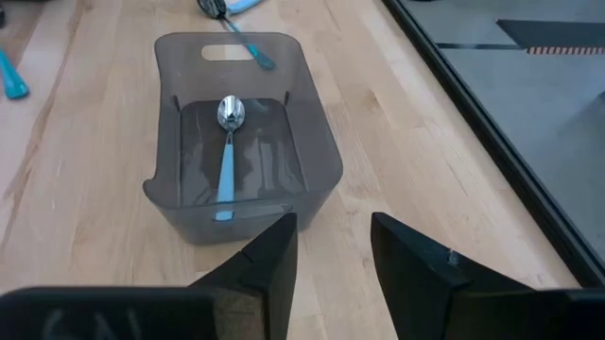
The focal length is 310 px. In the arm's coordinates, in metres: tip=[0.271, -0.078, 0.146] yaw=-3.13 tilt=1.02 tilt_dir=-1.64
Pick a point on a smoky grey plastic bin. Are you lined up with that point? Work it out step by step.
Smoky grey plastic bin: pixel (286, 156)
Spot straight below the gripper: (292, 321)
Offset right in the picture ≈ -0.010 m
Offset up in the picture ≈ 0.159 m
Picture right, in the arm's axes = (cos(yaw), sin(yaw)) = (cos(-3.13), sin(-3.13)) = (-1.000, -0.012)
Picture up, in the arm's axes = (-sin(yaw), cos(yaw)) = (0.012, -1.000)
Move = offset right × picture right + offset up × picture up = -0.010 × (-1.000, -0.012) + 0.159 × (0.012, -1.000) = (0.012, -0.159) m
Goal = tip + move = (0.271, -0.078) + (0.012, -0.159) = (0.283, -0.237) m
Distance to move = √(0.012² + (-0.159)²) = 0.159 m
Lined up (within 0.02 m)? 0.159 ≥ 0.02, so no
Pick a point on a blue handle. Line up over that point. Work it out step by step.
Blue handle: pixel (15, 88)
Spot straight below the gripper: (292, 321)
Offset right in the picture ≈ -0.299 m
Offset up in the picture ≈ 0.210 m
Picture right, in the arm's axes = (cos(yaw), sin(yaw)) = (cos(-3.13), sin(-3.13)) = (-1.000, -0.012)
Picture up, in the arm's axes = (-sin(yaw), cos(yaw)) = (0.012, -1.000)
Move = offset right × picture right + offset up × picture up = -0.299 × (-1.000, -0.012) + 0.210 × (0.012, -1.000) = (0.302, -0.206) m
Goal = tip + move = (0.271, -0.078) + (0.302, -0.206) = (0.573, -0.284) m
Distance to move = √(0.302² + (-0.206)²) = 0.366 m
Lined up before moving (within 0.02 m)? 0.366 ≥ 0.02, so no
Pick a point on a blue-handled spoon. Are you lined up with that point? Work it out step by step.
Blue-handled spoon: pixel (230, 112)
Spot straight below the gripper: (292, 321)
Offset right in the picture ≈ -0.075 m
Offset up in the picture ≈ 0.200 m
Picture right, in the arm's axes = (cos(yaw), sin(yaw)) = (cos(-3.13), sin(-3.13)) = (-1.000, -0.012)
Picture up, in the arm's axes = (-sin(yaw), cos(yaw)) = (0.012, -1.000)
Move = offset right × picture right + offset up × picture up = -0.075 × (-1.000, -0.012) + 0.200 × (0.012, -1.000) = (0.077, -0.199) m
Goal = tip + move = (0.271, -0.078) + (0.077, -0.199) = (0.348, -0.277) m
Distance to move = √(0.077² + (-0.199)²) = 0.213 m
Lined up (within 0.02 m)? 0.213 ≥ 0.02, so no
